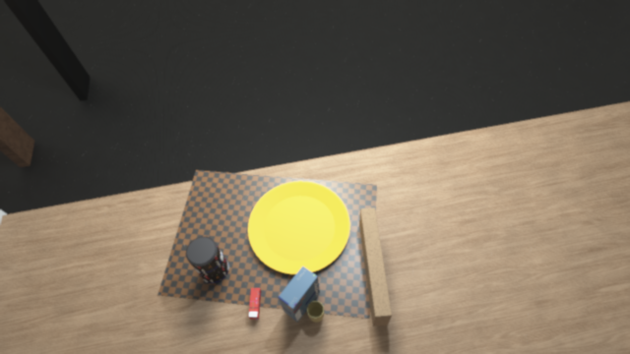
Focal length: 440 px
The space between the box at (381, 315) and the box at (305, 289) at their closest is 4.2 in.
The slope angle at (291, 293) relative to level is 0 degrees.
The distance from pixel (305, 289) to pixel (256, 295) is 5.7 in.
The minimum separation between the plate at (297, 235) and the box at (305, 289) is 0.6 in.
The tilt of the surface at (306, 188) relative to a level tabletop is 21 degrees.
